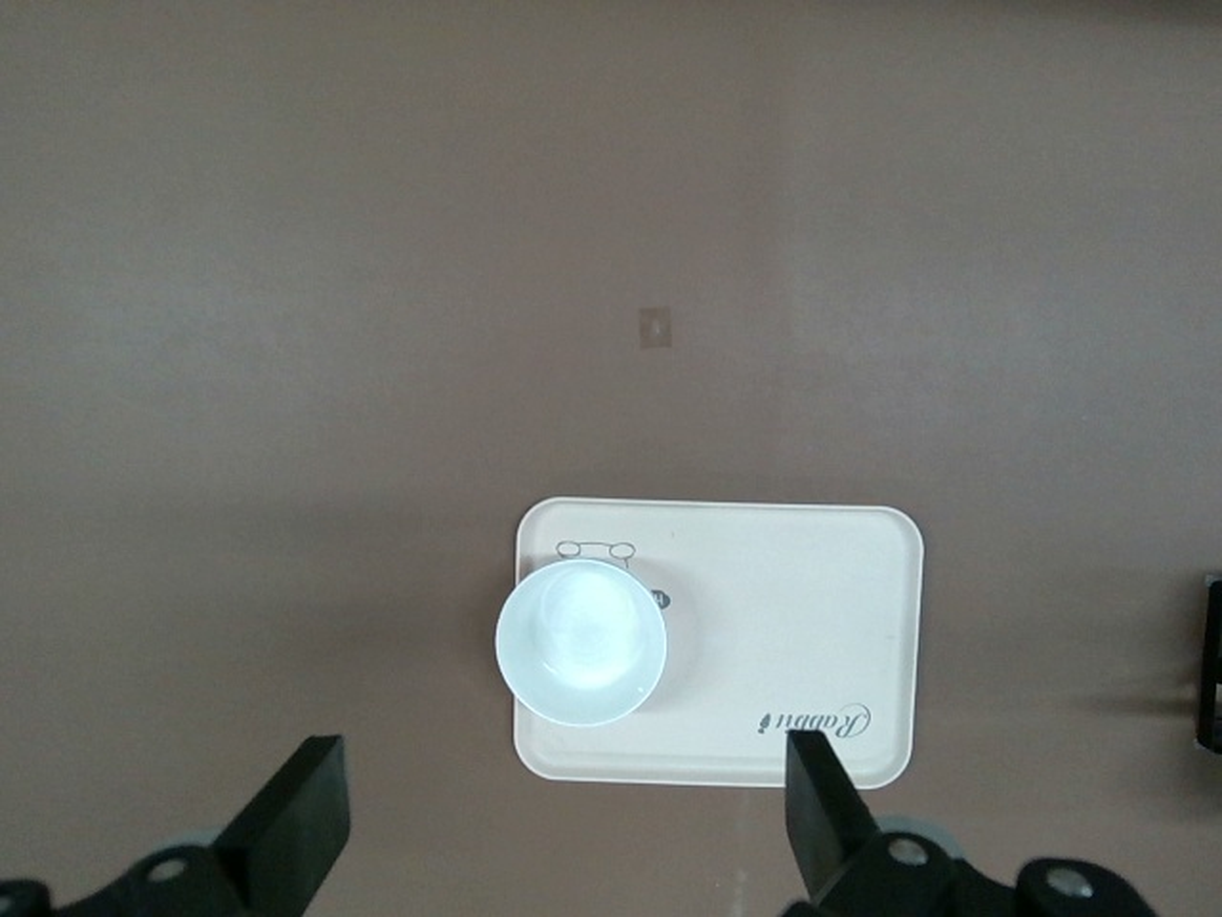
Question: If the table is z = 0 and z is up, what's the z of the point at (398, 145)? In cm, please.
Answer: 0.0 cm

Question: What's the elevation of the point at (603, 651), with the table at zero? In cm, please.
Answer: 1.9 cm

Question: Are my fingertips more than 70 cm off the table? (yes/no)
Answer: No

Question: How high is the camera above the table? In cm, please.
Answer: 56.1 cm

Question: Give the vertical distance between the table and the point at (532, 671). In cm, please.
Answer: 3.7 cm

